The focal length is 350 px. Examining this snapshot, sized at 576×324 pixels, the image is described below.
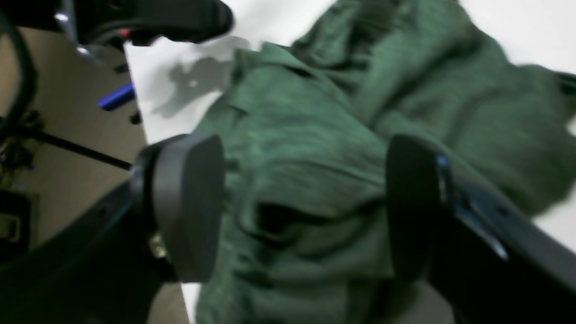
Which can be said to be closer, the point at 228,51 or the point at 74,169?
the point at 228,51

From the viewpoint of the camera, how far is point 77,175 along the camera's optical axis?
1.885 m

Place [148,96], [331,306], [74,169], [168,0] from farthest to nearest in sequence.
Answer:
[74,169], [148,96], [168,0], [331,306]

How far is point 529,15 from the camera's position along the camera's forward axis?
0.194m

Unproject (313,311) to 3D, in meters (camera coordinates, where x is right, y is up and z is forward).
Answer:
(0.011, -0.063, 0.145)

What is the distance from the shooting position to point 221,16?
0.271 m

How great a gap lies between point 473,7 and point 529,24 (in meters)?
0.036

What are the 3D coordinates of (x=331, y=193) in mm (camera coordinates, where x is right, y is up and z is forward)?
(17, -12, 134)

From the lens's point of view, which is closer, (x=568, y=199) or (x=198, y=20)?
(x=568, y=199)

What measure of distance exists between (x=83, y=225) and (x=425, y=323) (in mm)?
168

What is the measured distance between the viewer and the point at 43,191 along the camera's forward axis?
2033mm

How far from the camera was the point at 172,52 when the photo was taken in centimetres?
38.9

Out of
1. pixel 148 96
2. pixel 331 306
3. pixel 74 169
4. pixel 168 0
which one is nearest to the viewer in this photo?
pixel 331 306

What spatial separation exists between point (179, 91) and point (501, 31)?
28.2cm

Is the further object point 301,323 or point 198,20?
point 198,20

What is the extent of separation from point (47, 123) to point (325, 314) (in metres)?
2.590

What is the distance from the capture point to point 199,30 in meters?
0.272

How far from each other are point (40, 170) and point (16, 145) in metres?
0.352

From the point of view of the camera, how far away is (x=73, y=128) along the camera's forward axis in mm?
2063

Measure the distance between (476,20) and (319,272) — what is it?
0.598 ft

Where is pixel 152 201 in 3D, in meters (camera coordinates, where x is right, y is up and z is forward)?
(-0.030, -0.009, 0.081)

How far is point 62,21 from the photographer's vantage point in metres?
0.261

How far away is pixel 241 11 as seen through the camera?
1.121 ft
